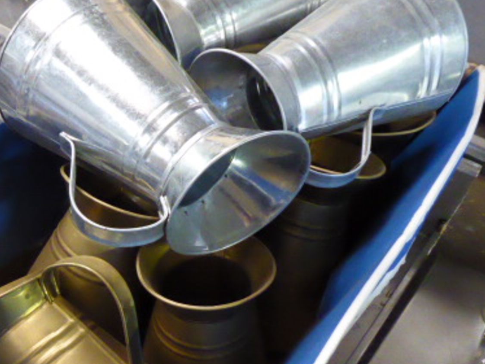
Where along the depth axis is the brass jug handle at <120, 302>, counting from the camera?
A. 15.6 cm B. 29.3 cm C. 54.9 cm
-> C. 54.9 cm
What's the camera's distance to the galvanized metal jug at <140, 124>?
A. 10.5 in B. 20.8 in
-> B. 20.8 in
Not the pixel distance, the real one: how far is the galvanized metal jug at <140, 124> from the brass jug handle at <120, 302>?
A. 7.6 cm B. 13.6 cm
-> B. 13.6 cm
